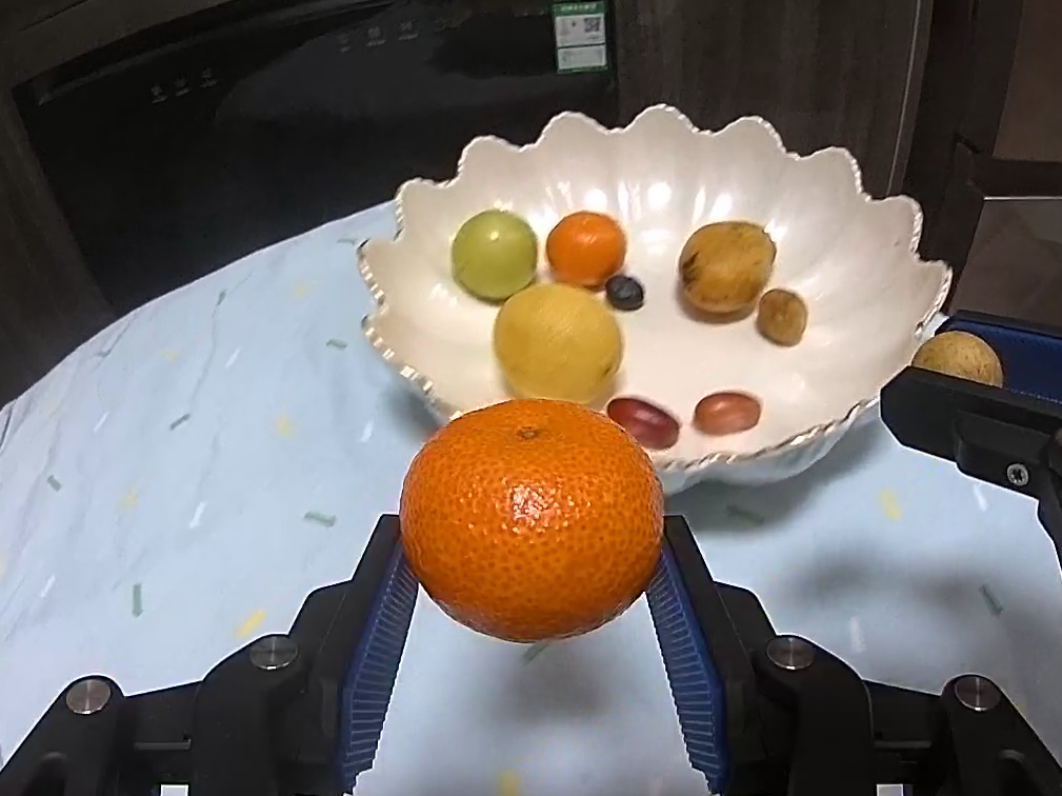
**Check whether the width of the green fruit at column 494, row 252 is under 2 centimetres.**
no

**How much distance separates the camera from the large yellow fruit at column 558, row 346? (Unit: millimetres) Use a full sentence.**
The z-distance from the camera to the large yellow fruit at column 558, row 346 is 270 millimetres.

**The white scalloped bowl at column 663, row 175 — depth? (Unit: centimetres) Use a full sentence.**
The white scalloped bowl at column 663, row 175 sits 39.8 centimetres from the camera.

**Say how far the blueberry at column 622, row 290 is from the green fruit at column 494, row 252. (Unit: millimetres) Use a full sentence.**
The distance from the blueberry at column 622, row 290 to the green fruit at column 494, row 252 is 72 millimetres.

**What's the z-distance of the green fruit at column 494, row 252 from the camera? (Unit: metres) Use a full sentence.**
Looking through the camera, the green fruit at column 494, row 252 is about 0.339 metres away.

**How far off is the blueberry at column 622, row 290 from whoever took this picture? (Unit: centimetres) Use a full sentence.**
The range from the camera to the blueberry at column 622, row 290 is 34.4 centimetres.

